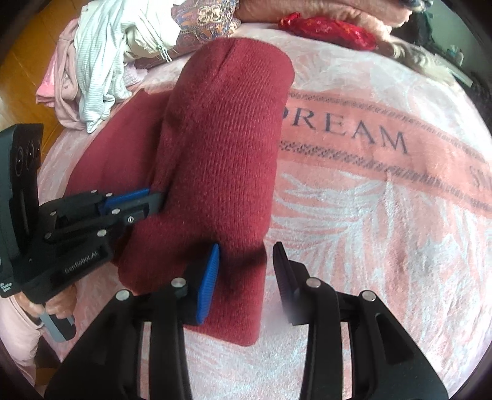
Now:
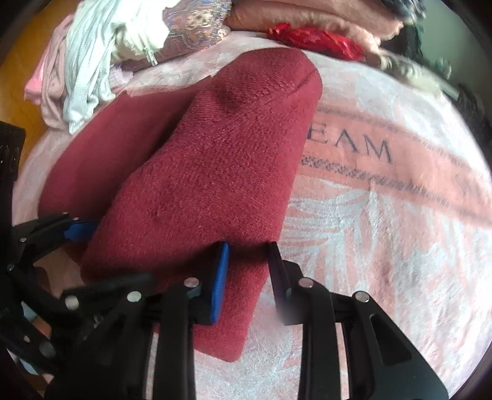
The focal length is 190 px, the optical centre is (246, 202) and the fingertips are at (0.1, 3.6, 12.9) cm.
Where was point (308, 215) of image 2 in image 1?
[329, 205]
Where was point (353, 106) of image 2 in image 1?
[369, 97]
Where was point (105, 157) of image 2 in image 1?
[130, 153]
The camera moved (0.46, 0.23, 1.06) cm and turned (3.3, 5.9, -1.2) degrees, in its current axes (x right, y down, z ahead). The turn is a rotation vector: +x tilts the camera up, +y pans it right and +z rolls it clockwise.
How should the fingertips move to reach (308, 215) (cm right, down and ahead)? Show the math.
In image 1: (329, 205)
Lens distortion: small
Corrected for the turn = (329, 205) rotated by (-3.3, -5.9, 1.2) degrees = (307, 217)
Disparity in y = 217 - 215 = 2 px, too small to triangulate
Estimated depth: about 15.8 cm
Right of the camera: about 5.5 cm
Down from the camera: about 1.2 cm
Offset = (right, down, depth) - fingertips = (5.5, 1.2, 15.8) - (0.1, 3.6, 12.9) = (5.4, -2.4, 2.9) cm
Would closing now pinch that exact spot? no
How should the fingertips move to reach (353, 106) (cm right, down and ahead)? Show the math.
In image 1: (369, 97)
Lens distortion: too large to triangulate
Estimated depth: about 23.2 cm
Right of the camera: about 16.7 cm
Down from the camera: about -14.8 cm
Offset = (right, down, depth) - fingertips = (16.7, -14.8, 23.2) - (0.1, 3.6, 12.9) = (16.6, -18.4, 10.3) cm
Would closing now pinch that exact spot? no
